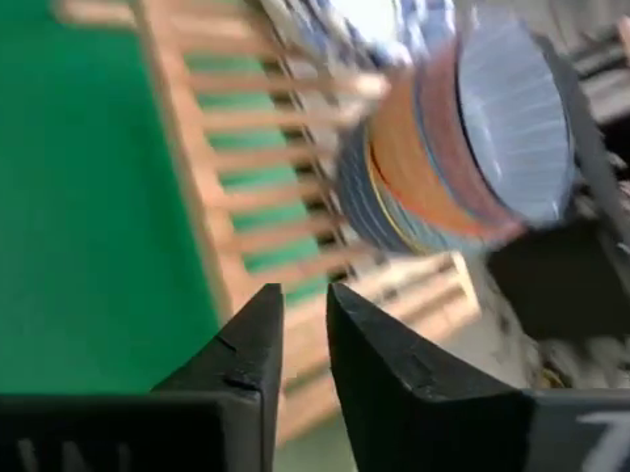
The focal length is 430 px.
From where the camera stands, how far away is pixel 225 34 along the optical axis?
0.303 m

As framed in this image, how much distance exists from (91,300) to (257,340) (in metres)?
0.338

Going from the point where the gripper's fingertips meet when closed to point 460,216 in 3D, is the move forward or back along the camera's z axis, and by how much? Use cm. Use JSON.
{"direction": "forward", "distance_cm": 14.7}

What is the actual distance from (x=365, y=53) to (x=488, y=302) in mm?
2247

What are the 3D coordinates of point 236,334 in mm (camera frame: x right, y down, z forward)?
(-14, 18, 75)

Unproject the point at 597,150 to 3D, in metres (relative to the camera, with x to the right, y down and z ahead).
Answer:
(1.468, -0.448, 2.363)

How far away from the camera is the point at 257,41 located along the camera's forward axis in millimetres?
322

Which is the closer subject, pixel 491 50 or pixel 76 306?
pixel 491 50

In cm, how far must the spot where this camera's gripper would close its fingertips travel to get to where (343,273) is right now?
21.1

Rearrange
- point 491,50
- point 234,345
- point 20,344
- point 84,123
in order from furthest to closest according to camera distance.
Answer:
point 84,123 > point 20,344 > point 491,50 > point 234,345

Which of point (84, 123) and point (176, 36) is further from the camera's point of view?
point (84, 123)

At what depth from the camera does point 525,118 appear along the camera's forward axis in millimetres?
266

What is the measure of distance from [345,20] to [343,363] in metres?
0.286

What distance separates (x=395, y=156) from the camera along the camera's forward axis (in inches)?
10.28

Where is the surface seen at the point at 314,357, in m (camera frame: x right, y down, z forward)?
(-0.001, 0.081, 0.285)

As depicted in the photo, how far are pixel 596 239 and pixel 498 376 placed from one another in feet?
2.634

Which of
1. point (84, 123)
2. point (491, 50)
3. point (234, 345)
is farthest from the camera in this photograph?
point (84, 123)

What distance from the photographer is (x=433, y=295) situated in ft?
1.257

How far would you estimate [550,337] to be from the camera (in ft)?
7.948

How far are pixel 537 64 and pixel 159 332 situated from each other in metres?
0.357

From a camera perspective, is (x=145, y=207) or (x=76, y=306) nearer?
(x=76, y=306)

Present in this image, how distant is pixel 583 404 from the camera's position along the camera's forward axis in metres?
0.039

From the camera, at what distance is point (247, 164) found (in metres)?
0.288

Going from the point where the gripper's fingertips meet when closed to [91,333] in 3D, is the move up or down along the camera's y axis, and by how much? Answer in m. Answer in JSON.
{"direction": "down", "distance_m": 0.065}

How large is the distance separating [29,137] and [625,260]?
241.1cm

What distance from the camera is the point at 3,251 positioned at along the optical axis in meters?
0.320

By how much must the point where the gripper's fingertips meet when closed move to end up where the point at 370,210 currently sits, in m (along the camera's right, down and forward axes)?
(0.035, -0.035, 0.171)
